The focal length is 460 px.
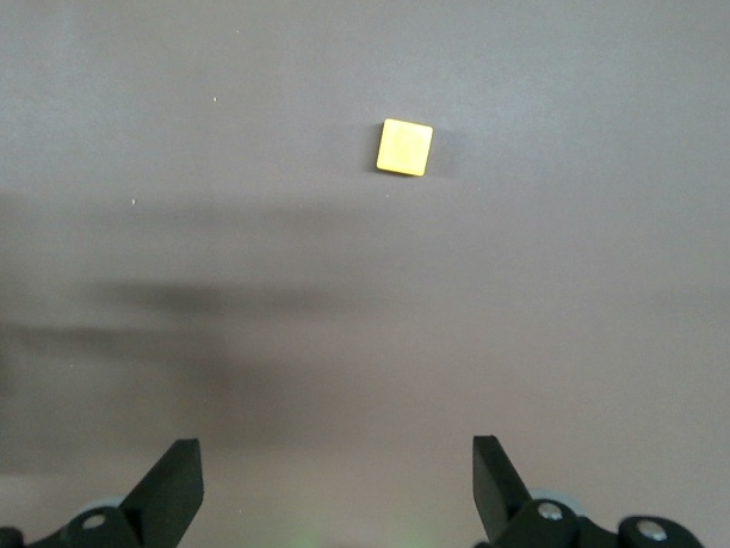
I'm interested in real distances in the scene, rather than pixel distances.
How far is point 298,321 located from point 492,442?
45.0cm

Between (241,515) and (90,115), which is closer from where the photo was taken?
(90,115)

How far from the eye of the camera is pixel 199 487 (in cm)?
15.2

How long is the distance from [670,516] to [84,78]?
92.6cm

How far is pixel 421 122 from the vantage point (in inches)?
20.05

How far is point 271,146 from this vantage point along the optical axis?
0.52 metres

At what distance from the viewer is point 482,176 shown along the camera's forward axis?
52.2cm

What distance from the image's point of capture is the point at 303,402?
0.60m

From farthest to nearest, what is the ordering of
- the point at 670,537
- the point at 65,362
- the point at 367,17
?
1. the point at 65,362
2. the point at 367,17
3. the point at 670,537

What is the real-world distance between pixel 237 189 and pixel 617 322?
0.48 metres

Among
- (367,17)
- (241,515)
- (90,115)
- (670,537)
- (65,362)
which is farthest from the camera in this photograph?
(241,515)

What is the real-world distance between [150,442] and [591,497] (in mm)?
608

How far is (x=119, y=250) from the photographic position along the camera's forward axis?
557 mm

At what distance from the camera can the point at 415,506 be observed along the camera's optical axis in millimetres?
639

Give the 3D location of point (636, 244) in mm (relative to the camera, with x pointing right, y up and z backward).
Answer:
(318, 35, -535)

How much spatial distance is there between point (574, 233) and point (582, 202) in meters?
0.04

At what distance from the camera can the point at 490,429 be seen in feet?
1.98

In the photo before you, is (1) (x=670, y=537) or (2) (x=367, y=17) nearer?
(1) (x=670, y=537)

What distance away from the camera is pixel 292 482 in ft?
2.08

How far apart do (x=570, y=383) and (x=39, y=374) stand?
69.0 cm

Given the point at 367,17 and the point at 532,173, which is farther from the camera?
the point at 532,173

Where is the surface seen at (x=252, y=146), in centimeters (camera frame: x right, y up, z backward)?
(-12.7, 14.4, -52.1)

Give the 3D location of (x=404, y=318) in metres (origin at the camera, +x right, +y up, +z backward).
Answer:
(0.049, -0.054, -0.568)
